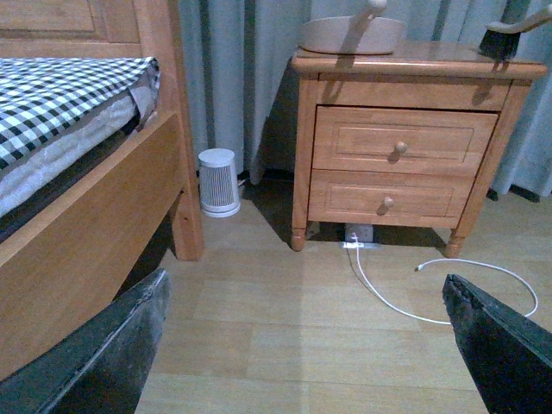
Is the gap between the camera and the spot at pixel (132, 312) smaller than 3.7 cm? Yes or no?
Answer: no
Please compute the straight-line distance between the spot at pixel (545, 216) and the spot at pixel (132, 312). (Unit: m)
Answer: 1.43 m
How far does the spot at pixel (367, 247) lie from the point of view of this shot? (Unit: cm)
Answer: 100 cm
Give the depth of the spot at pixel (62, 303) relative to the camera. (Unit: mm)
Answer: 350 mm
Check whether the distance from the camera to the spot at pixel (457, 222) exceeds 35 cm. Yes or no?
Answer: yes
